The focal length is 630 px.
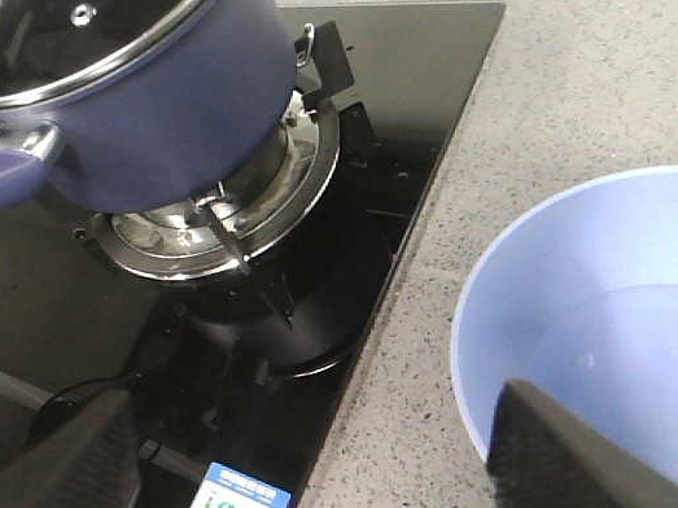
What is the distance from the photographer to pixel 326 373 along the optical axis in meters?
0.315

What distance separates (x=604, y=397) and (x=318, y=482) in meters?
0.129

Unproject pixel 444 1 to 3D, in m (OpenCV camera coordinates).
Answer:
(0.075, -0.180, 0.461)

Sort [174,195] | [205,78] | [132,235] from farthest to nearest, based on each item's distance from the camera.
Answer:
1. [132,235]
2. [174,195]
3. [205,78]

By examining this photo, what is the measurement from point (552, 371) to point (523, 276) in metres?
0.045

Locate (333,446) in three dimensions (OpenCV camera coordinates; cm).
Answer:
(-0.2, 9.0, 29.6)

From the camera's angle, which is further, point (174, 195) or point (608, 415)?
point (174, 195)

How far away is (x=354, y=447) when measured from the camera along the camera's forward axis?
29.3 centimetres

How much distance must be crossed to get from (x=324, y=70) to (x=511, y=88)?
11.5cm

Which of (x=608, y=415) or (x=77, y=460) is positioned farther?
(x=608, y=415)

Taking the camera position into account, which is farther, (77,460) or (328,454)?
(328,454)

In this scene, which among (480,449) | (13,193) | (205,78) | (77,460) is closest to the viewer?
(77,460)

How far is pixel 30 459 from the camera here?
0.086 metres

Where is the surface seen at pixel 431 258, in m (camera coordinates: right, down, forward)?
(0.049, 0.002, 0.340)

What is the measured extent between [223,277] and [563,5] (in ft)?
0.923

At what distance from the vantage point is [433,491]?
272mm

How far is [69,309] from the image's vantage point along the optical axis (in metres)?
0.395

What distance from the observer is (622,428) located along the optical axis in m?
0.255

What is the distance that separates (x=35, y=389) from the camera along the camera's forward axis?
0.365 metres

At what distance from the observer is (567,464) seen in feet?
0.289

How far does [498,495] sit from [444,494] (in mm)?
167

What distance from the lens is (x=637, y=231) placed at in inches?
10.28

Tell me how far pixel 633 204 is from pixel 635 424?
3.41 inches
